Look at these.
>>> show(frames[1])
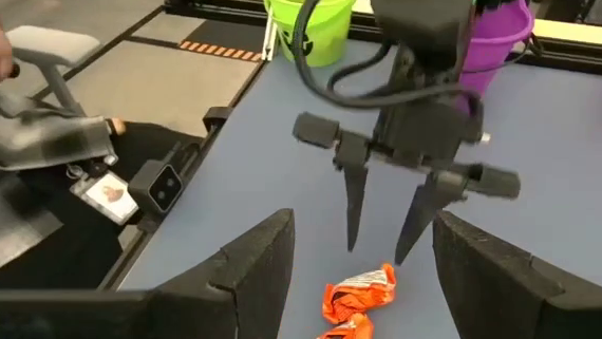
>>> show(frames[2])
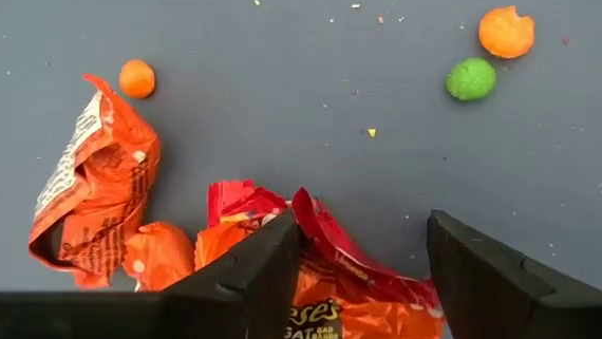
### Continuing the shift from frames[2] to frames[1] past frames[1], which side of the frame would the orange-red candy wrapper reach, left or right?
right

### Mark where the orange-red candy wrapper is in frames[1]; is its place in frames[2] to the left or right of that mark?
left

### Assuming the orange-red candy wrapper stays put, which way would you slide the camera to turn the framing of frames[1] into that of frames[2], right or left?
right

